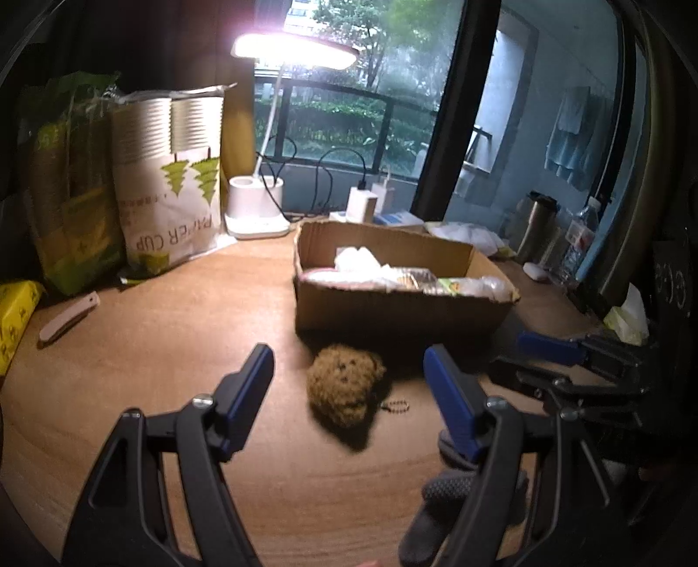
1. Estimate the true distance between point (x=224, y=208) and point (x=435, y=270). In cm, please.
38.2 cm
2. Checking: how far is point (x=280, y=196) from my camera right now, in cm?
42.1 cm
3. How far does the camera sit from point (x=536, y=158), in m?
1.534 m
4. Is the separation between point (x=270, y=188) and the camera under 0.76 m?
yes
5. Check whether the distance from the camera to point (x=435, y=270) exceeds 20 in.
no
